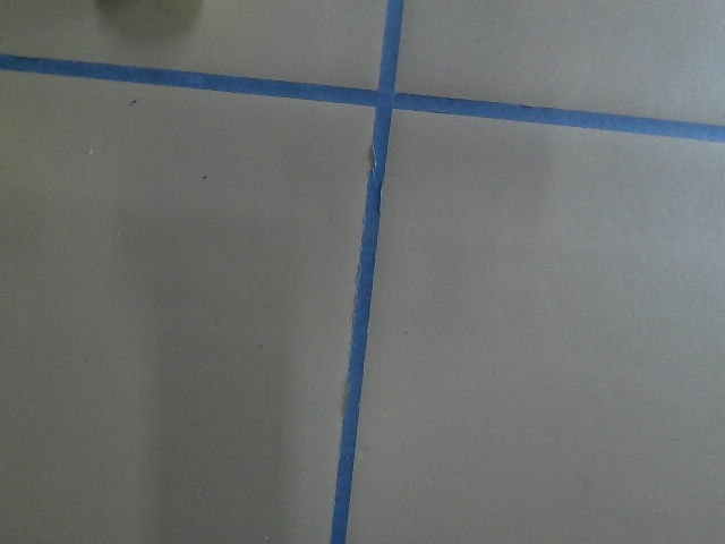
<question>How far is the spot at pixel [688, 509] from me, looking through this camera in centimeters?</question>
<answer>Around 34.3 centimetres</answer>
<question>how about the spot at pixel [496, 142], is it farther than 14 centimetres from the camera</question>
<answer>Yes</answer>
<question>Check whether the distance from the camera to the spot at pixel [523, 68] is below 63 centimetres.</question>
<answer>Yes</answer>
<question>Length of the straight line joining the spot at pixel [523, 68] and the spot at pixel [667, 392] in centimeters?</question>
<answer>Around 22.7 centimetres</answer>
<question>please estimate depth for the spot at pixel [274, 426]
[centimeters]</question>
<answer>Around 34.4 centimetres</answer>
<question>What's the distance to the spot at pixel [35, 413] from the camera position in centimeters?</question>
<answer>Around 34.6 centimetres</answer>
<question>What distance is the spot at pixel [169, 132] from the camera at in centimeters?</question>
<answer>Around 33.3 centimetres</answer>
